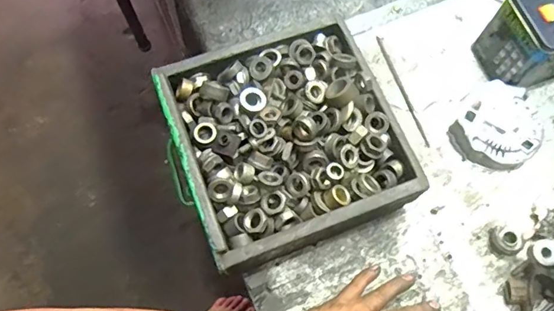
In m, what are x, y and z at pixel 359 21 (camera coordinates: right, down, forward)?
(0.126, -0.204, 0.668)

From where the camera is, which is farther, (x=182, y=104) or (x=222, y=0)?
(x=222, y=0)

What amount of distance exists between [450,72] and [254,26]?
0.305 m

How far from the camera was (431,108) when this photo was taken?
24.28 inches

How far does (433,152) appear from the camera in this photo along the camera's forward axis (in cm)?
59.8

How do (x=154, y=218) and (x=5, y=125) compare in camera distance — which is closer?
(x=154, y=218)

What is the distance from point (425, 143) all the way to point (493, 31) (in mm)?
177

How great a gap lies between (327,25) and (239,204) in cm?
25.1

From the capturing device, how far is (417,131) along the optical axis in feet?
1.997

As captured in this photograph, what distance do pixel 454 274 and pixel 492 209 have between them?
0.325 ft

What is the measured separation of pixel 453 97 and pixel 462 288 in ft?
0.837

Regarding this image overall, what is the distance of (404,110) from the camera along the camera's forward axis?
62.1 centimetres

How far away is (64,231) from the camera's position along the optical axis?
137.9 centimetres

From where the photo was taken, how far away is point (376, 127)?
0.526m

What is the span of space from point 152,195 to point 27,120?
55.2 centimetres

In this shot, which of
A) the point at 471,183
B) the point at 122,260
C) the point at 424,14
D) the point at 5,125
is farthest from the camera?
the point at 5,125

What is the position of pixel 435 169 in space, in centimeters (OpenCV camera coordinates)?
(21.1, 1.7, 59.2)

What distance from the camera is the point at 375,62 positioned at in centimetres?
64.6

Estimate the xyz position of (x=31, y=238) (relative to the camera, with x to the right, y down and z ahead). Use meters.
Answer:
(-0.748, 0.252, 1.372)

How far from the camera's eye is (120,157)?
1658 mm

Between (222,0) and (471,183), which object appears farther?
(222,0)

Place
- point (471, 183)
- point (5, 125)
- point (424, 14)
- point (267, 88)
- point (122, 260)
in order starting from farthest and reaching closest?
1. point (5, 125)
2. point (122, 260)
3. point (424, 14)
4. point (471, 183)
5. point (267, 88)

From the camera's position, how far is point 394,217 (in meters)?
0.573
